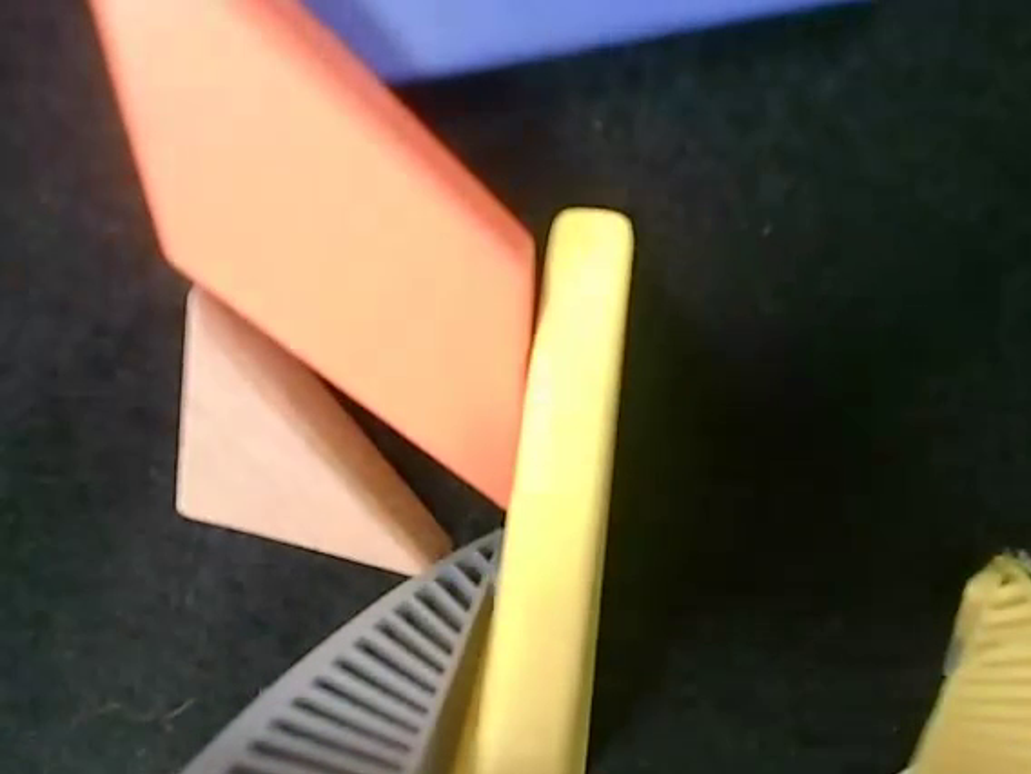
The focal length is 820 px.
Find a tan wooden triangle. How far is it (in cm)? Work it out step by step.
Position in the image: (273, 464)
Opposite edges: (182, 394), (420, 571)
Span in the image = √((420 - 182)² + (571 - 394)²) = 297 px
Physical span ≈ 3.7 cm
Distance from the camera = focal length · physical span / span in the image = 820 · 3.7 / 297 = 10.2 cm
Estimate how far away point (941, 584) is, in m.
0.113
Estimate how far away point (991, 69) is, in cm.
8.1
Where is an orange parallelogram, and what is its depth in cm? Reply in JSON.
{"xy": [311, 237], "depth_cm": 7.9}
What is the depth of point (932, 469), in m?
0.104
